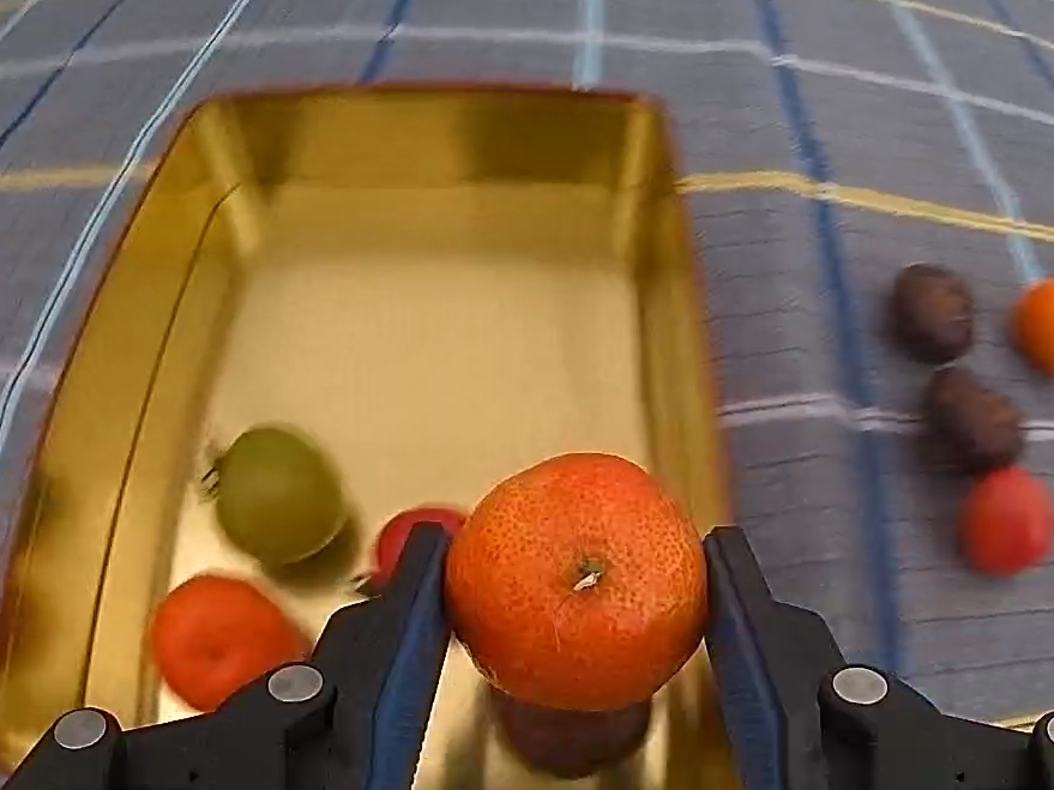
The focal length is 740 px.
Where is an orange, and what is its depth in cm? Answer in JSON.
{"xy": [573, 576], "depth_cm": 9.7}
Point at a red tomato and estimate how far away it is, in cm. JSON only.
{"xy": [1006, 522], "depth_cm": 18.8}
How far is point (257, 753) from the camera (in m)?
0.06
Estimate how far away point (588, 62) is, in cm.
34.3
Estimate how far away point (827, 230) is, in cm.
28.6
